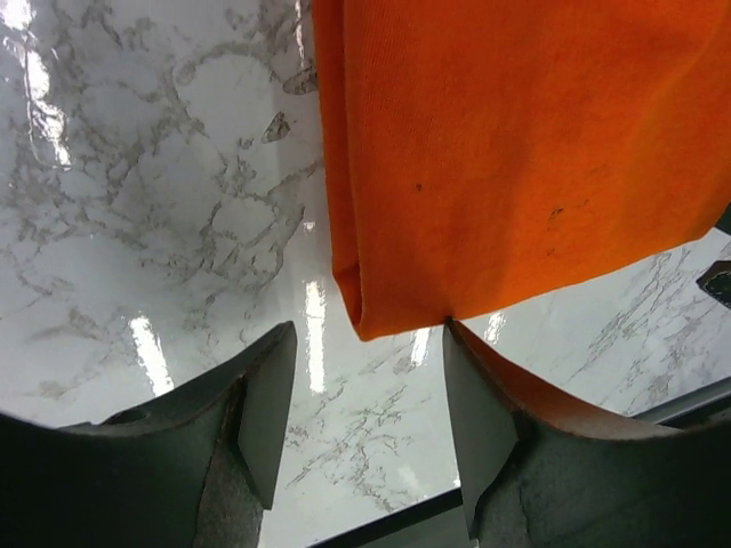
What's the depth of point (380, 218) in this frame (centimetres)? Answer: 12.4 centimetres
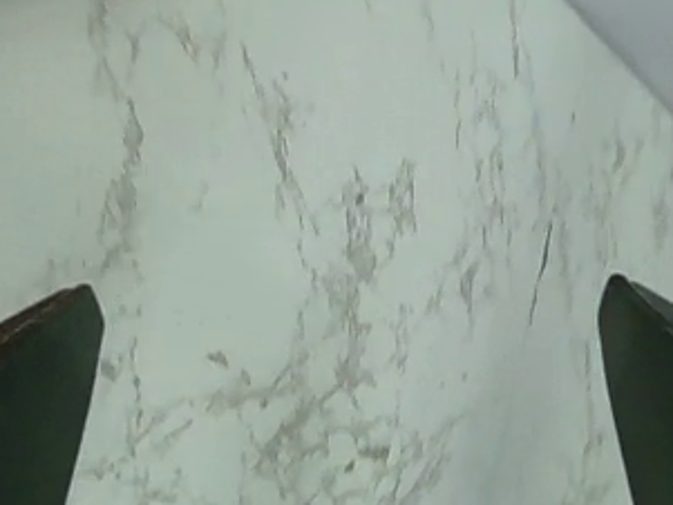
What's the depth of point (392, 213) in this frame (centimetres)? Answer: 56.6 centimetres
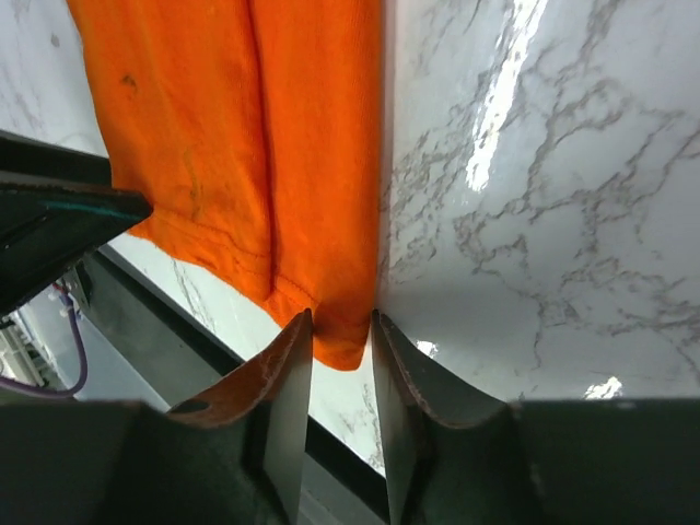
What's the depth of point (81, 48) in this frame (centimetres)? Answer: 21.1 centimetres
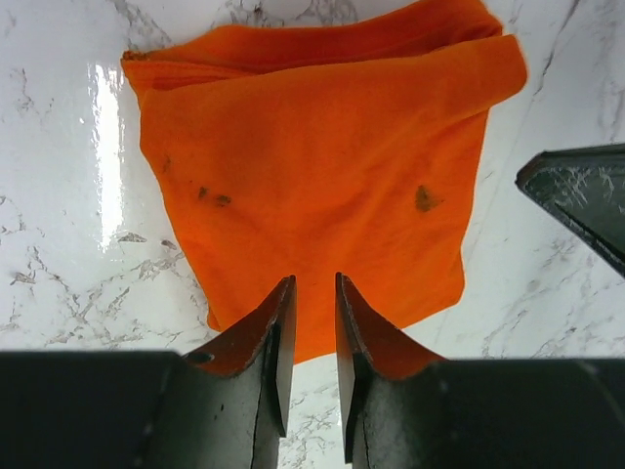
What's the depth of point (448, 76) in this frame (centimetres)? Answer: 16.4 centimetres
